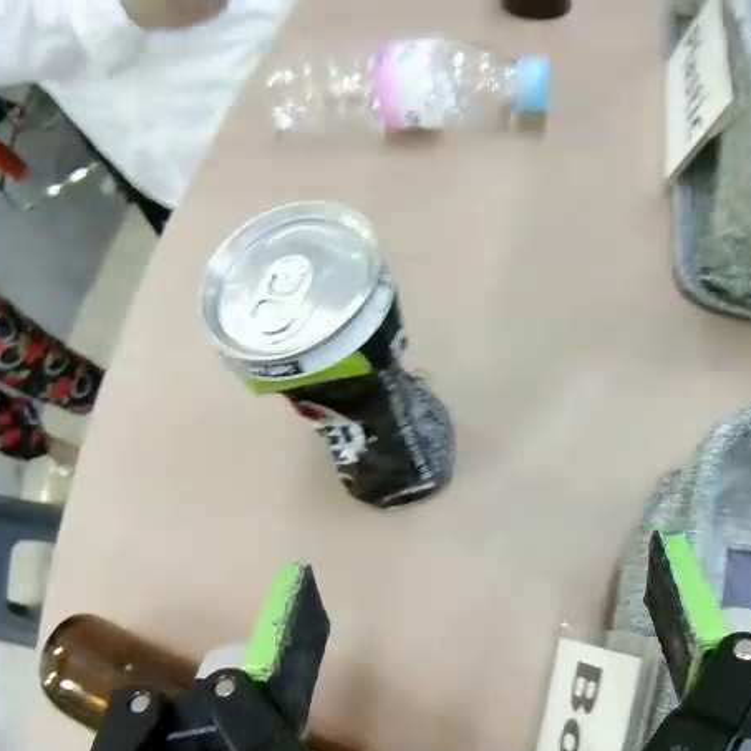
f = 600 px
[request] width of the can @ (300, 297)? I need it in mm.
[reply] Side to side, the width of the can @ (300, 297) is about 44 mm.
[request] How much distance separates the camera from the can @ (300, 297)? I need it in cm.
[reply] Measured from the camera, the can @ (300, 297) is 15.5 cm away.
